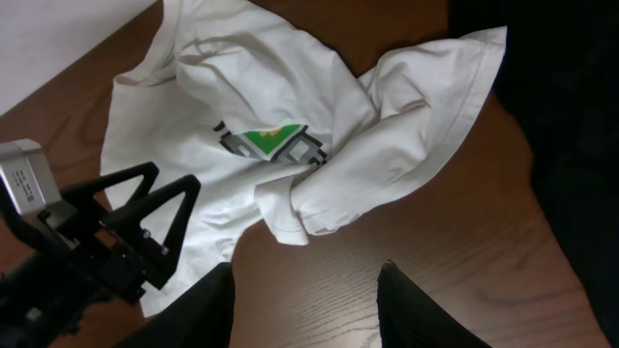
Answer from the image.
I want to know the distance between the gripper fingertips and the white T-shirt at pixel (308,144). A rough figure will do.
~29 cm

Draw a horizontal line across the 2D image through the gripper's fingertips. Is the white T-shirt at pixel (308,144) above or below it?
above

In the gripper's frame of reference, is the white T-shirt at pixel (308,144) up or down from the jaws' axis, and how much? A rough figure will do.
5 cm down

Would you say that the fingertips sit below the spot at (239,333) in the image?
no

